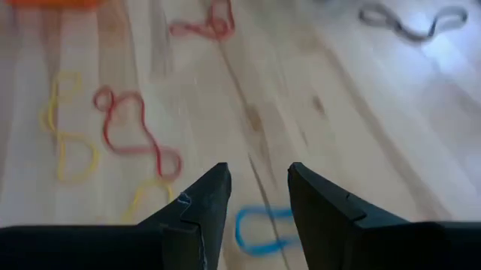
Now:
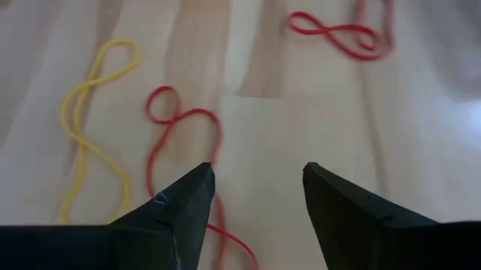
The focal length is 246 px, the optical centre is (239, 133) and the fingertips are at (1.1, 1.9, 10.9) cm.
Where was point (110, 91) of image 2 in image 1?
[68, 101]
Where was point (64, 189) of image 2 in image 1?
[55, 163]
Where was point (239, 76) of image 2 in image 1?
[147, 69]
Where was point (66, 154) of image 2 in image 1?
[50, 143]
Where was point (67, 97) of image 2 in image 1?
[42, 111]
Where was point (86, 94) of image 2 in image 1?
[52, 107]
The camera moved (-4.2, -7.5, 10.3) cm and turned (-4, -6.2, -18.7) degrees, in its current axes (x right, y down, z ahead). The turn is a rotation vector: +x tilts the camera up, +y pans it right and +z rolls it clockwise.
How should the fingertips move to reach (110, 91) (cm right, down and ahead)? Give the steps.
In image 1: (68, 101)
Lens distortion: small
Corrected for the turn = (68, 101) rotated by (4, 6.2, 18.7) degrees = (122, 39)
Shift in y = 39 − 91 = -52 px
Pixels from centre = 39 − 133 = -94 px
Depth = (focal length × move down − pixels from centre × move ahead) / shift = (246 × (-7.5) − (-94) × 10.3) / (-52) = (-1845 − (-968.2)) / (-52) = -876.8 / (-52) = 16.9 cm
Right of the camera = (x − centre x) × depth / focal length = (110 − 239) × 16.9 / 246 = -8.9 cm
Down from the camera = (y − centre y) × depth / focal length = (91 − 133) × 16.9 / 246 = -2.9 cm
From the fingertips = (right, down, depth) − fingertips = (-8.9, -2.9, 16.9) − (1.1, 1.9, 10.9) = (-10.0, -4.8, 6.0) cm
Between the fingers? no
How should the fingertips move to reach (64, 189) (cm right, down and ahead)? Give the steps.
In image 1: (55, 163)
Lens distortion: small
Corrected for the turn = (55, 163) rotated by (4, 6.2, 18.7) degrees = (96, 92)
Shift in y = 92 − 189 = -97 px
Pixels from centre = 92 − 133 = -41 px
Depth = (focal length × move down − pixels from centre × move ahead) / shift = (246 × (-7.5) − (-41) × 10.3) / (-97) = (-1845 − (-422.3)) / (-97) = -1422.7 / (-97) = 14.7 cm
Right of the camera = (x − centre x) × depth / focal length = (64 − 239) × 14.7 / 246 = -10.5 cm
Down from the camera = (y − centre y) × depth / focal length = (189 − 133) × 14.7 / 246 = 3.3 cm
From the fingertips = (right, down, depth) − fingertips = (-10.5, 3.3, 14.7) − (1.1, 1.9, 10.9) = (-11.6, 1.4, 3.8) cm
Between the fingers? no
